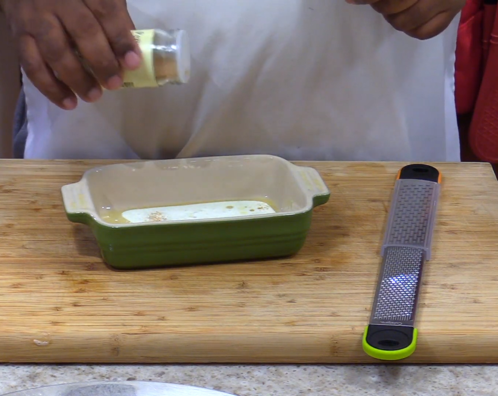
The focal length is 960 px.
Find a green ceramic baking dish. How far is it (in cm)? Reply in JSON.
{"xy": [189, 198], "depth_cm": 89.6}
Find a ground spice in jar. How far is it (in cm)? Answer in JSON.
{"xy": [161, 58], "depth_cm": 77.3}
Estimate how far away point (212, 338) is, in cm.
73.5
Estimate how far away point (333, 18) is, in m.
0.927
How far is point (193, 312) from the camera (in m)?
0.761
